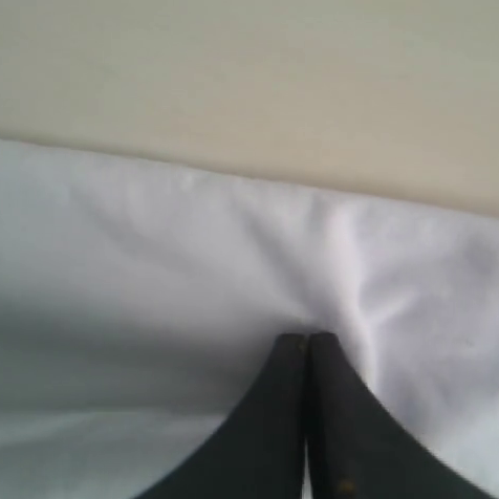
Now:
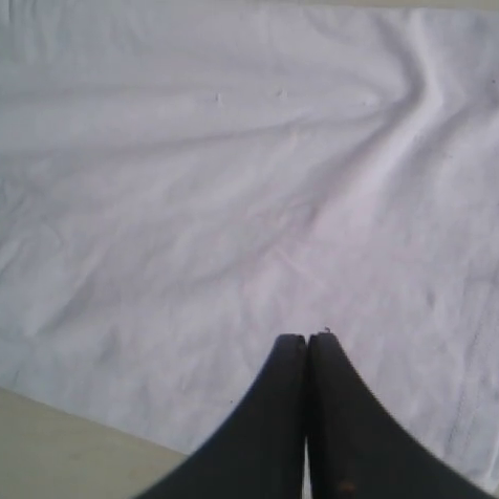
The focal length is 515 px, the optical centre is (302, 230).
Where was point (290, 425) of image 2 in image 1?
on the gripper
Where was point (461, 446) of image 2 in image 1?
out of view
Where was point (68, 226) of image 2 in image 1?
out of view
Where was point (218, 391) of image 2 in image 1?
out of view
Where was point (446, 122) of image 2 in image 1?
hidden
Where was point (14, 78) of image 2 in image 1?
out of view
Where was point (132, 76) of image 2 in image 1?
out of view
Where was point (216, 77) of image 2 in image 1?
out of view
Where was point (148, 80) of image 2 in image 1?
out of view
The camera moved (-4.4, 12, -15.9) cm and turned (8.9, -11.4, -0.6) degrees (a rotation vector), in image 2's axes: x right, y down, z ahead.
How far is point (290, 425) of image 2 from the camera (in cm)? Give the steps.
In image 1: it moves with the camera, so can't triangulate
Depth by eye ≈ 7.9 cm
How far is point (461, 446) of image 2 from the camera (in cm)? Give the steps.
In image 1: out of view, so can't triangulate
Depth by eye ≈ 25.2 cm
